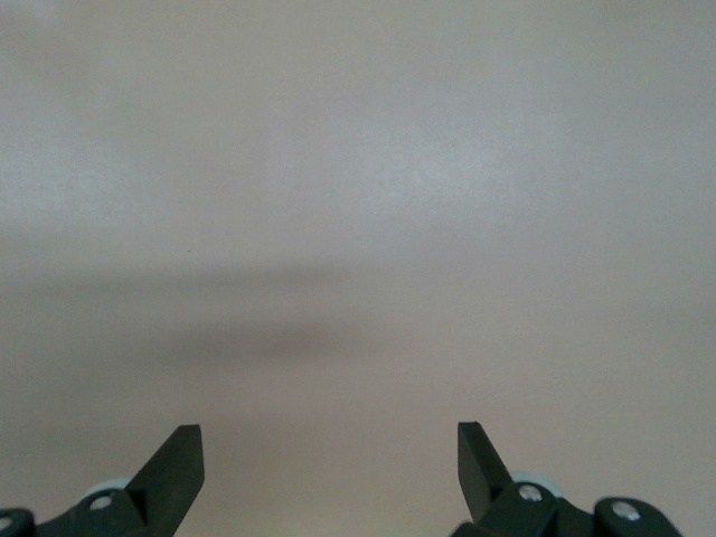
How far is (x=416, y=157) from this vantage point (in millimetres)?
568

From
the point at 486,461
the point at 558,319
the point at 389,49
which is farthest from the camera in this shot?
the point at 558,319

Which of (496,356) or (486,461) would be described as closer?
(486,461)

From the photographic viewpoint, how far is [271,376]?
2.004 ft

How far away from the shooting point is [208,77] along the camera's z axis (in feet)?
1.825

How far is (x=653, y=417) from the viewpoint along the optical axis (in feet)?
2.014

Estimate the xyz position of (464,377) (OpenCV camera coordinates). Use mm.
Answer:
(146, 151, 608)

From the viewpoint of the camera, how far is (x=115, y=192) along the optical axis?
1.896ft

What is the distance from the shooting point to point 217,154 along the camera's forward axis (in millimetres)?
569

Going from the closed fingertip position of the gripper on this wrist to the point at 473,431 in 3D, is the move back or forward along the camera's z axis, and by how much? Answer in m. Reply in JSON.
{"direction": "back", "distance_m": 0.028}

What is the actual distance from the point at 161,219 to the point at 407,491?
20.53 inches

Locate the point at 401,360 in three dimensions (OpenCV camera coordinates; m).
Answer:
(0.056, 0.127, 0.606)

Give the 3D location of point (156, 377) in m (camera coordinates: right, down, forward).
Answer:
(-0.291, 0.153, 0.613)

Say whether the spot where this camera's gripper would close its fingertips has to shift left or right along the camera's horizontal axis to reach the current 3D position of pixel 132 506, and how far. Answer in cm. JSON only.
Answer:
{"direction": "left", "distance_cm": 4.5}

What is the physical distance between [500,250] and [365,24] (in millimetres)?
341

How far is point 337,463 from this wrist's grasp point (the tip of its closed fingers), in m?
0.515

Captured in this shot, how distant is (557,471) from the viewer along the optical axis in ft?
2.055

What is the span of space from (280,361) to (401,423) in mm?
194

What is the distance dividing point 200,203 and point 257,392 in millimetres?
274

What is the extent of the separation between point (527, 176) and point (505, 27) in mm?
190

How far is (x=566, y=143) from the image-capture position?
22.20 inches

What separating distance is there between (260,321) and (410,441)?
0.275m

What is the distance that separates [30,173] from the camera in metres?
0.575

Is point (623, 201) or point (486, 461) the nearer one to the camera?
point (486, 461)

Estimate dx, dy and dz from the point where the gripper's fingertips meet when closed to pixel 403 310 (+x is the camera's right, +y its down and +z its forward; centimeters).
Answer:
(6.9, -0.5, 43.2)

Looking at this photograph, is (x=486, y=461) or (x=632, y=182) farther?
(x=632, y=182)

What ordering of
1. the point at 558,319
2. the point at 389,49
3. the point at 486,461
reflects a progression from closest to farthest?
the point at 486,461 < the point at 389,49 < the point at 558,319
